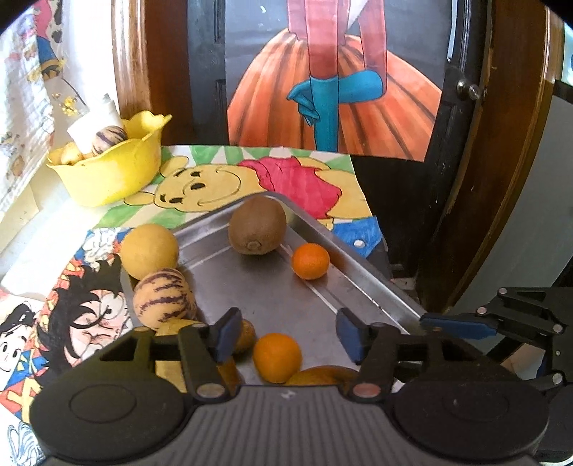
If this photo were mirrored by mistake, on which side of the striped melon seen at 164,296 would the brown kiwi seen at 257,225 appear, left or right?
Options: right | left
left
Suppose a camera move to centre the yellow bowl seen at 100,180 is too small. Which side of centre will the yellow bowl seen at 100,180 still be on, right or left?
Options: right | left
left
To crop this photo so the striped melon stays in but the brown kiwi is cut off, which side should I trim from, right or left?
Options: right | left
right
